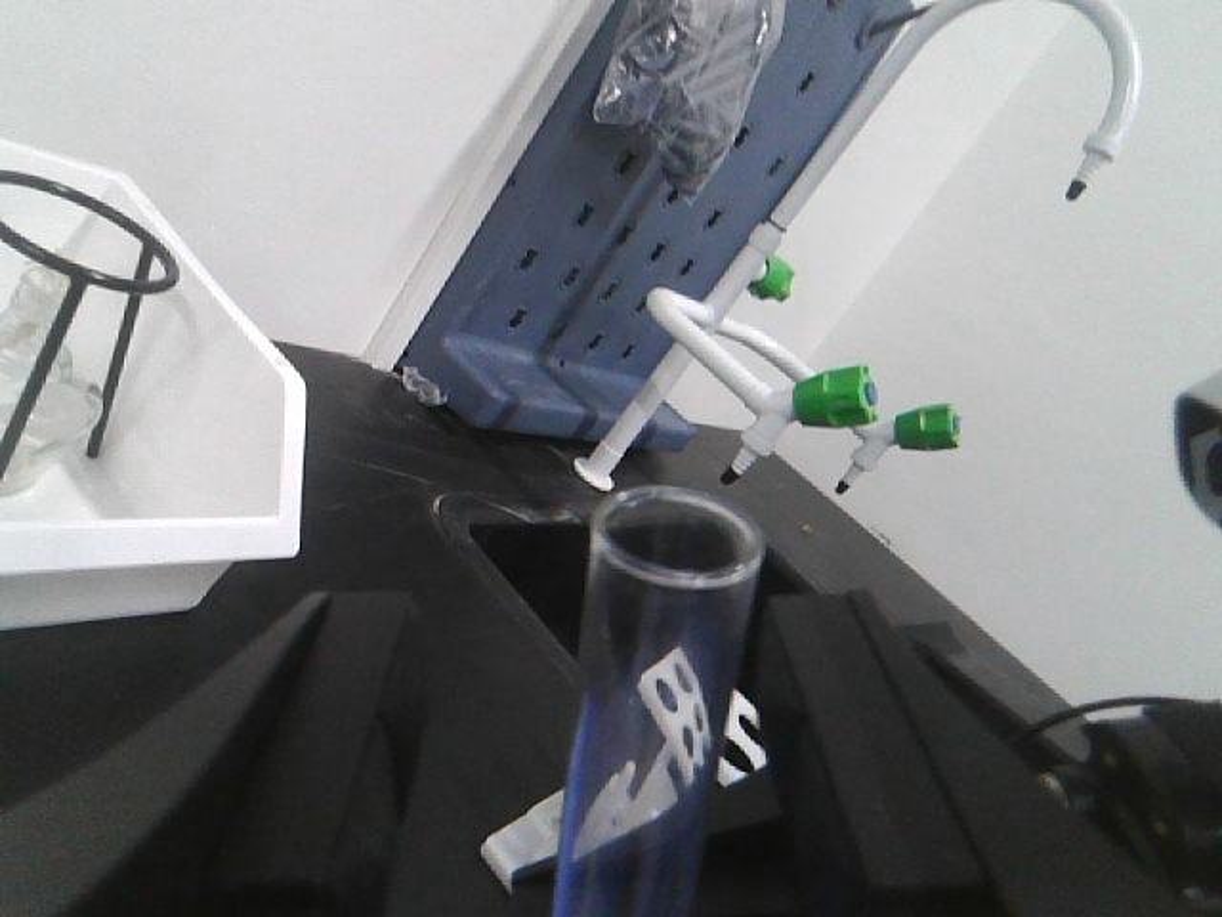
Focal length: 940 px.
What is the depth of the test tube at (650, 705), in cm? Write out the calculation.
Actual size ≈ 2.0 cm
Opposite edges: (583, 698), (726, 713)
Size in the image = √((726 - 583)² + (713 - 698)²) = 144 px
Distance from the camera = focal length × actual size / size in the image = 940 × 2.0 / 144 = 13.1 cm
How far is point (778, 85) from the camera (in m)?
0.91
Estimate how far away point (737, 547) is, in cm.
12.2
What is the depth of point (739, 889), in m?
0.23
